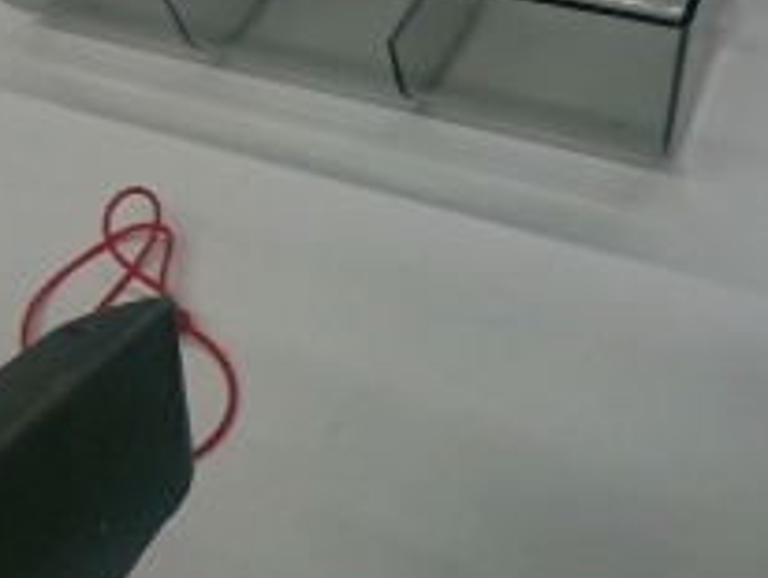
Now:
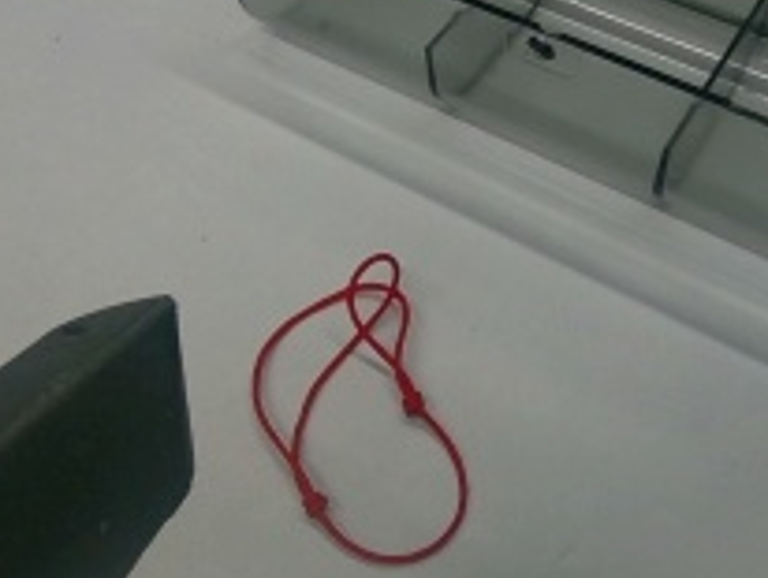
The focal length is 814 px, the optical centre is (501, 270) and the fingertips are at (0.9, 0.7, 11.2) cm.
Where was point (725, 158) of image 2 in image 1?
[478, 58]
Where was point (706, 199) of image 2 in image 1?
[463, 96]
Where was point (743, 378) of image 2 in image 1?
[506, 246]
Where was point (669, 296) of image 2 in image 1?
[432, 188]
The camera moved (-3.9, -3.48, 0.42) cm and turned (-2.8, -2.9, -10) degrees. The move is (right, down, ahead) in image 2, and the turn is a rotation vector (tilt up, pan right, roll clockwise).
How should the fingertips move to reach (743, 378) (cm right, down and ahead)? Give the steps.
Match in image 1: (506, 246)
Lens distortion: small
Corrected for the turn = (506, 246) rotated by (2.8, 2.9, 10) degrees = (555, 211)
Disparity in x = 555 − 743 = -188 px
Pixels from centre = 555 − 501 = 54 px
Depth = (focal length × move right − pixels from centre × move ahead) / disparity = (814 × (-3.9) − 54 × 0.42) / (-188) = (-3174.6 − 22.68) / (-188) = -3197.28 / (-188) = 17.0 cm
Right of the camera = (x − centre x) × depth / focal length = (743 − 501) × 17.0 / 814 = 5.1 cm
Down from the camera = (y − centre y) × depth / focal length = (378 − 270) × 17.0 / 814 = 2.3 cm
From the fingertips = (right, down, depth) − fingertips = (5.1, 2.3, 17.0) − (0.9, 0.7, 11.2) = (4.2, 1.6, 5.8) cm
Between the fingers? no
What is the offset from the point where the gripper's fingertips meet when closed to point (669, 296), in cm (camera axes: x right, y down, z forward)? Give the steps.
Match in image 1: (432, 188)
Lens distortion: small
Corrected for the turn = (432, 188) rotated by (2.8, 2.9, 10) degrees = (492, 141)
Disparity in x = 492 − 669 = -177 px
Pixels from centre = 492 − 501 = -9 px
Depth = (focal length × move right − pixels from centre × move ahead) / disparity = (814 × (-3.9) − (-9) × 0.42) / (-177) = (-3174.6 − (-3.78)) / (-177) = -3170.82 / (-177) = 17.9 cm
Right of the camera = (x − centre x) × depth / focal length = (669 − 501) × 17.9 / 814 = 3.7 cm
Down from the camera = (y − centre y) × depth / focal length = (296 − 270) × 17.9 / 814 = 0.6 cm
From the fingertips = (right, down, depth) − fingertips = (3.7, 0.6, 17.9) − (0.9, 0.7, 11.2) = (2.8, -0.1, 6.7) cm
Between the fingers? no
